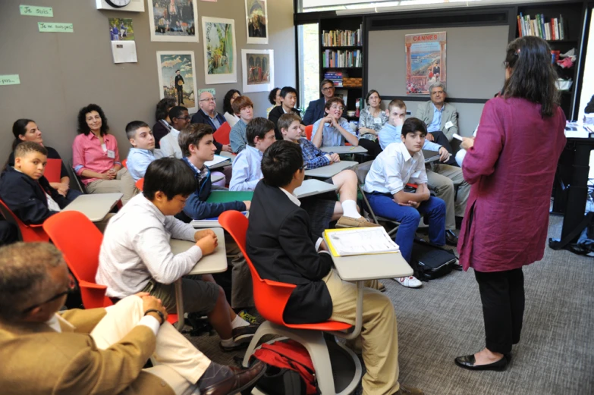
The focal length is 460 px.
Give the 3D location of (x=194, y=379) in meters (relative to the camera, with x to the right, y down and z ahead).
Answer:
(-0.38, 0.67, 1.70)

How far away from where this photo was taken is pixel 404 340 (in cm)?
273

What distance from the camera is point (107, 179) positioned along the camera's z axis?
4.61 meters

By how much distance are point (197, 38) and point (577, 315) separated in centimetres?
502

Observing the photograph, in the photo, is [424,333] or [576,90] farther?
[576,90]

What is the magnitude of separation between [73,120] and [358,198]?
9.69 ft

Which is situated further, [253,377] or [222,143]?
[222,143]

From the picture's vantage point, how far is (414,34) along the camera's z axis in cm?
657

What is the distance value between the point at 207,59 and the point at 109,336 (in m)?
5.03

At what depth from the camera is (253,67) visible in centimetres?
687

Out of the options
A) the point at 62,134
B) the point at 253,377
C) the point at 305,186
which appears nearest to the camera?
the point at 253,377

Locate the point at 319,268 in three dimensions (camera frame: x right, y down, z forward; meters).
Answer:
(0.10, 0.31, 2.02)

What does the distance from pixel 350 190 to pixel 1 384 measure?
2788mm

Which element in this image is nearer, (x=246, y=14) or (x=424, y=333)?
(x=424, y=333)

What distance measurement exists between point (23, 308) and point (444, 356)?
2114 millimetres

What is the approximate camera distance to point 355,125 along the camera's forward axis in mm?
6512

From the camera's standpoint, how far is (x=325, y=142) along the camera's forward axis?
5.18m

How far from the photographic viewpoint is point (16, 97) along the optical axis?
13.7ft

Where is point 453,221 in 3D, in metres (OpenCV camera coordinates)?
(1.44, 0.22, 4.25)

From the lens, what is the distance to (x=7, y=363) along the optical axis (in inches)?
48.6

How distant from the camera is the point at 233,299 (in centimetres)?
287

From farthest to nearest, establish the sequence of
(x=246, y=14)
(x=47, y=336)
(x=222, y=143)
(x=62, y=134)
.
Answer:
1. (x=246, y=14)
2. (x=222, y=143)
3. (x=62, y=134)
4. (x=47, y=336)

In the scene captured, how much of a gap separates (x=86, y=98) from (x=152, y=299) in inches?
145
